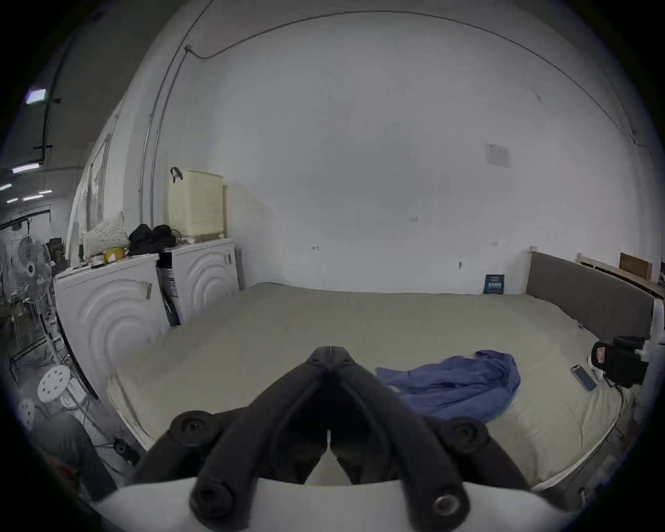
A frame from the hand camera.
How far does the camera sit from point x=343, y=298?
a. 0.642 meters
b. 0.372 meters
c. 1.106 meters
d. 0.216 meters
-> c
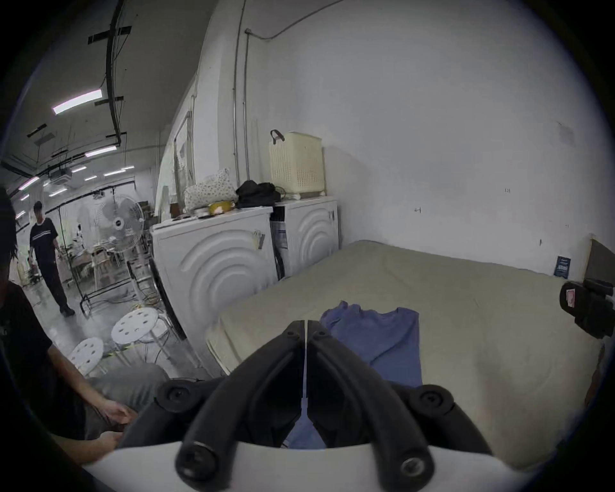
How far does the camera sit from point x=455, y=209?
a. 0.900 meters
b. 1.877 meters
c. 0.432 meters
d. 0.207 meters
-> a
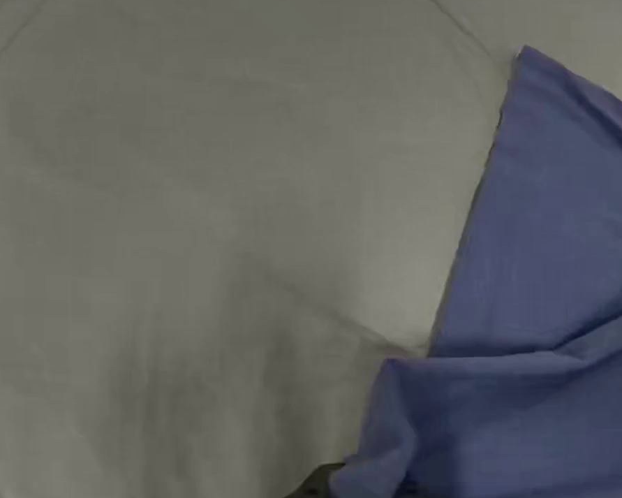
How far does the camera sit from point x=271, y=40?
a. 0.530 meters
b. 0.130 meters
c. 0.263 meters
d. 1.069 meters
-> c
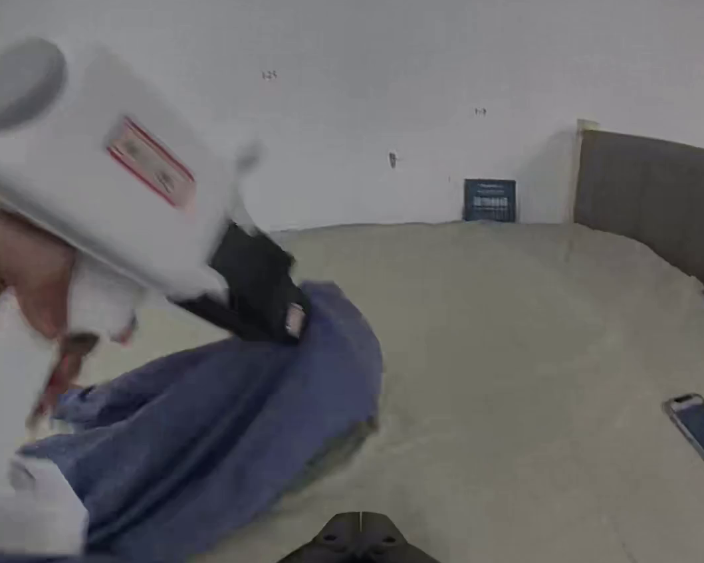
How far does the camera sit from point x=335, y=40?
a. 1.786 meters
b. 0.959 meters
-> b
